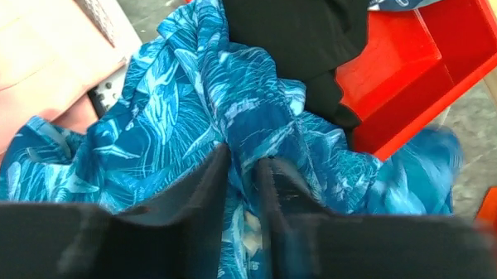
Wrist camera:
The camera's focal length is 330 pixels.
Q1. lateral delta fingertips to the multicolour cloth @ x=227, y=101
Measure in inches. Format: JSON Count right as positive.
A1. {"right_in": -0.4}

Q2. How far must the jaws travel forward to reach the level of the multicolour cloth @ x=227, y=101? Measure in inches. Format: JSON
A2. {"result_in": 1.1}

